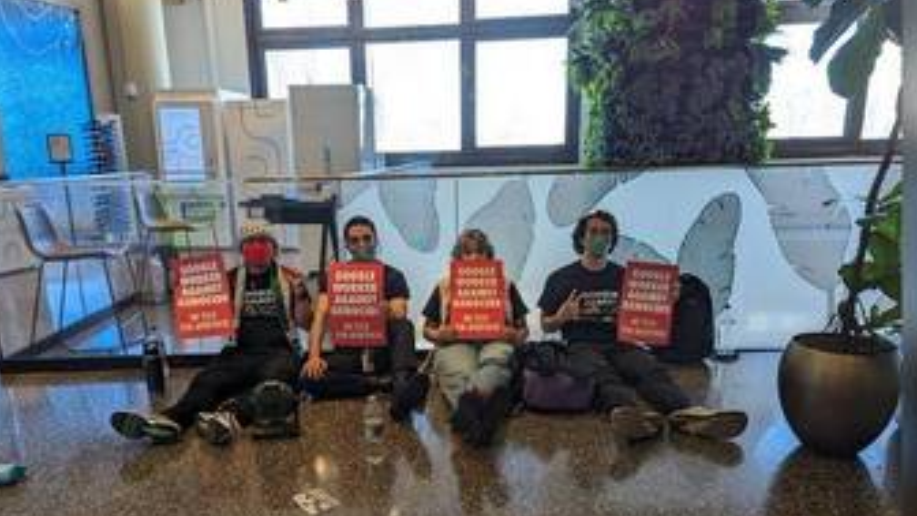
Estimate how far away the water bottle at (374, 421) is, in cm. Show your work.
Endpoints: (371, 395), (374, 441)
Actual size ~ 18.4 cm
Size in the image = sqrt((374 - 371)**2 + (441 - 395)**2) = 46 px
Focal length ~ 670 px
Depth = focal length * actual size / size in the image = 670 * 18.4 / 46 = 268.0 cm
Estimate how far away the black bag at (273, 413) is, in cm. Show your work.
Endpoints: (273, 380), (273, 438)
Actual size ~ 23.9 cm
Size in the image = 438 - 380 = 58 px
Depth = focal length * actual size / size in the image = 670 * 23.9 / 58 = 276.1 cm
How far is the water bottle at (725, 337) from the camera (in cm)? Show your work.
Endpoints: (730, 305), (725, 362)
Actual size ~ 31.7 cm
Size in the image = sqrt((730 - 725)**2 + (362 - 305)**2) = 57 px
Depth = focal length * actual size / size in the image = 670 * 31.7 / 57 = 372.6 cm
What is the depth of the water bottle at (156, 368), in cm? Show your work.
Endpoints: (155, 333), (155, 402)
Actual size ~ 34.9 cm
Size in the image = 402 - 333 = 69 px
Depth = focal length * actual size / size in the image = 670 * 34.9 / 69 = 338.9 cm
